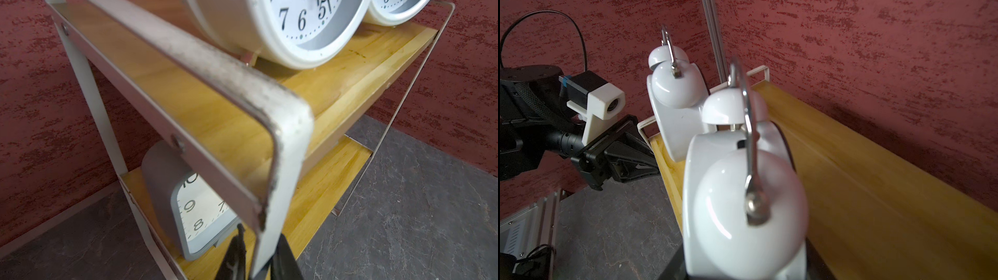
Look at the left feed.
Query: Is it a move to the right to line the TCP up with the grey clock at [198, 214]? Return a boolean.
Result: False
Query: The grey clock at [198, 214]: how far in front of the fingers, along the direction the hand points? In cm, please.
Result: 6.2 centimetres
